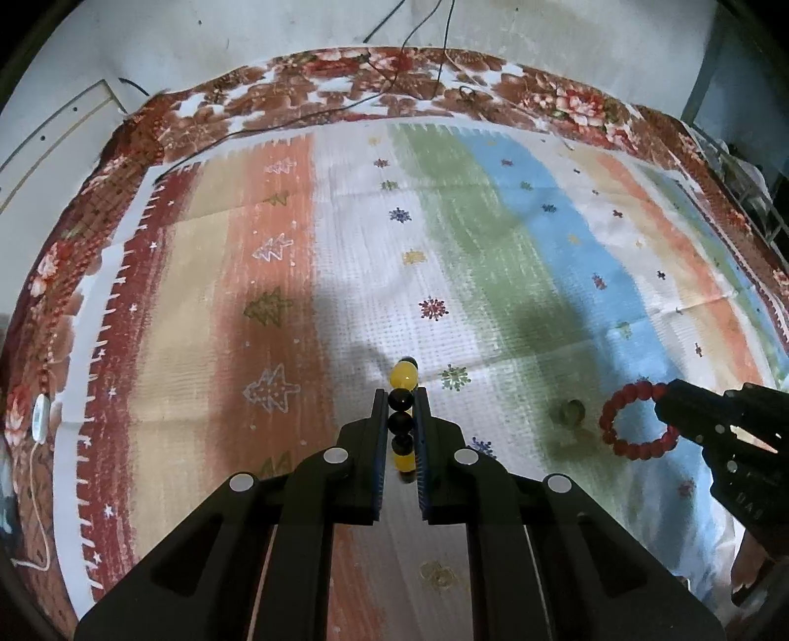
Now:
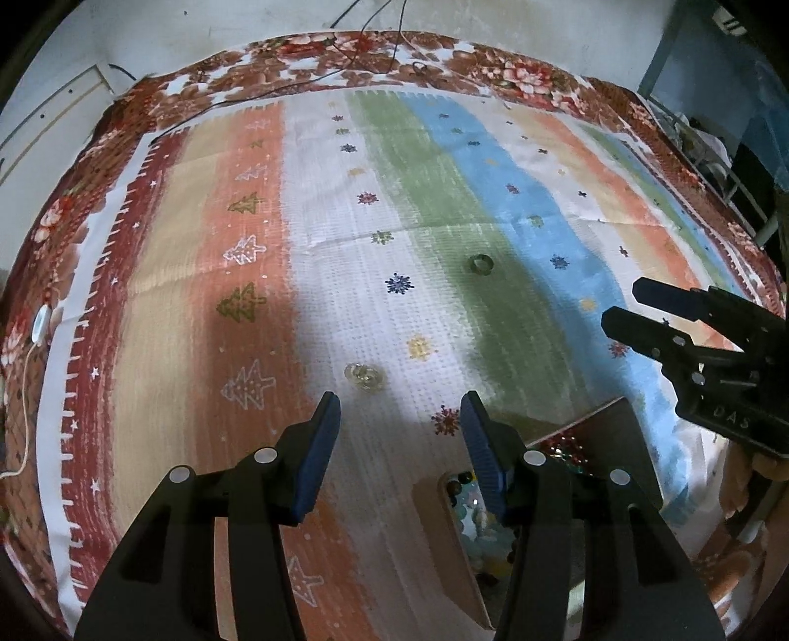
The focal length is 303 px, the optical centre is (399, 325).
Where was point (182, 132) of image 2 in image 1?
[191, 169]
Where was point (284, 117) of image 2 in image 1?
[313, 157]
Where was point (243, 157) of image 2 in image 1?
[262, 218]
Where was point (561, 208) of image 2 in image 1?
[646, 302]
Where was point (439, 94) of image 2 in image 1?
[496, 131]
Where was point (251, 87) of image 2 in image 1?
[274, 111]
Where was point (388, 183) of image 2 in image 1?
[457, 279]
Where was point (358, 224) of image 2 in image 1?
[424, 354]
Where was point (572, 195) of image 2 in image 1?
[654, 279]
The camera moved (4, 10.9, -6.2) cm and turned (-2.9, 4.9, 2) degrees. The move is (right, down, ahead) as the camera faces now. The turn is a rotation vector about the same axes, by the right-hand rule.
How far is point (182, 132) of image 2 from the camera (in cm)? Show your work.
In image 1: (191, 169)
Lens distortion: too large to triangulate
Estimated depth ≈ 36.4 cm
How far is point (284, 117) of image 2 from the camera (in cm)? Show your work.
In image 1: (313, 157)
Lens distortion: too large to triangulate
Estimated depth ≈ 38.9 cm
